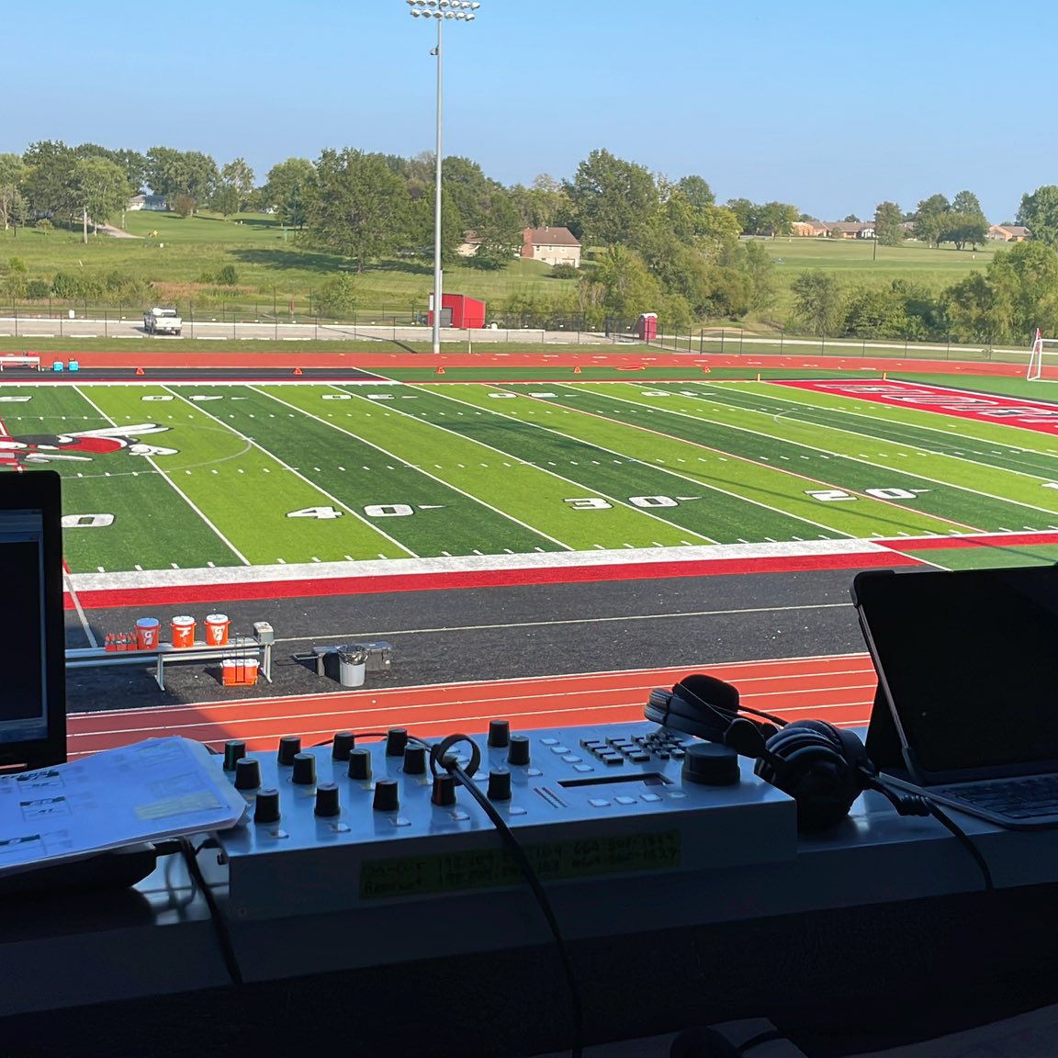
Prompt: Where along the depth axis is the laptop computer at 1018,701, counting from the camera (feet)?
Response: 4.4

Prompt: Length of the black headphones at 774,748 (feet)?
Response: 0.6

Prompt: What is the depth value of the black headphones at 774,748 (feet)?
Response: 3.9

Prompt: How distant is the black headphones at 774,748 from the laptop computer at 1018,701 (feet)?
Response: 0.8

